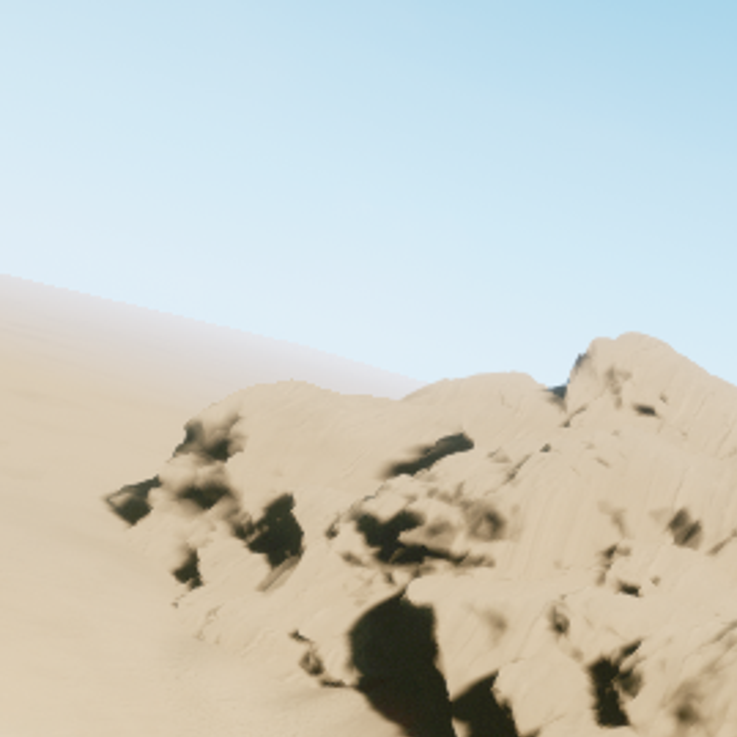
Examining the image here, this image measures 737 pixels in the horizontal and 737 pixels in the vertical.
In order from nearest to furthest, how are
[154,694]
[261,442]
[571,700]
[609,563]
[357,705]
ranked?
[571,700]
[154,694]
[357,705]
[609,563]
[261,442]

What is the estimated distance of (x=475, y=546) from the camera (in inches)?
2039

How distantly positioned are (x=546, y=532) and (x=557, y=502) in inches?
75.5

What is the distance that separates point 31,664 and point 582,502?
99.3 ft

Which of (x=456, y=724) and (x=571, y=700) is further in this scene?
(x=456, y=724)

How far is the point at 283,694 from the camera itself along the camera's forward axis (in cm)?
4727

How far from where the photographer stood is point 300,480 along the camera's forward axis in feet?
230

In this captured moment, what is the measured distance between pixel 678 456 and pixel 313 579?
81.1ft

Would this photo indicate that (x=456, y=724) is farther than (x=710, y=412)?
No

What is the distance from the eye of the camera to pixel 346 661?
1946 inches

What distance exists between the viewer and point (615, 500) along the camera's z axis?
5091 cm

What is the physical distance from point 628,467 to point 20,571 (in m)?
35.8

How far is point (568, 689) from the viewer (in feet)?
121

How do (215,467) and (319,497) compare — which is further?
(215,467)

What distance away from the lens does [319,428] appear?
75.0 metres

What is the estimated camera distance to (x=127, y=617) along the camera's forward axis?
52.1 meters

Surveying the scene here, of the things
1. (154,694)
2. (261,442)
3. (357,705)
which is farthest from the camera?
(261,442)

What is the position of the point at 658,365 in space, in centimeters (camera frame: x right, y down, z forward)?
(2228, 8, 6441)

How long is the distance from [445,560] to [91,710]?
73.2 ft

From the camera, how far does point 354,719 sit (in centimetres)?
4411

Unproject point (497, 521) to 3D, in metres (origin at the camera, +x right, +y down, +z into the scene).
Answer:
(7.94, 9.48, 51.39)

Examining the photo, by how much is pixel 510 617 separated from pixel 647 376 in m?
27.6

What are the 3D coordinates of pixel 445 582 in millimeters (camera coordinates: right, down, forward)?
(4657, 12680, 49740)
